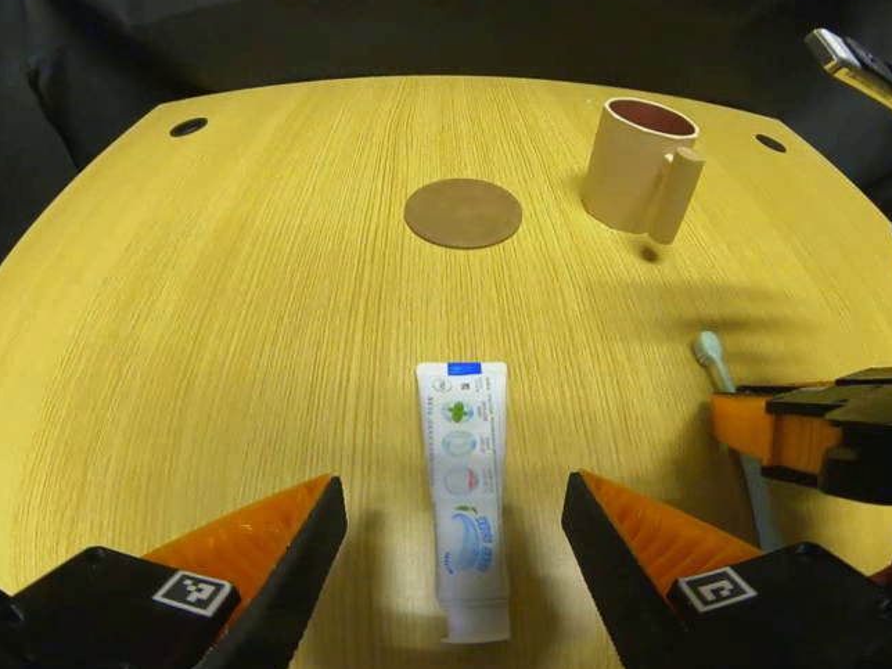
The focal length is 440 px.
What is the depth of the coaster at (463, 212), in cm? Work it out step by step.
Physical size ~ 9.1 cm
Edge pixels: (403, 214), (522, 214)
Size in the image = 522 - 403 = 119 px
Distance = focal length * physical size / size in the image = 440 * 9.1 / 119 = 33.6 cm
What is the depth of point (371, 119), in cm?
44.2
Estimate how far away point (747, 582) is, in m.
0.06
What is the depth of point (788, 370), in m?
0.24
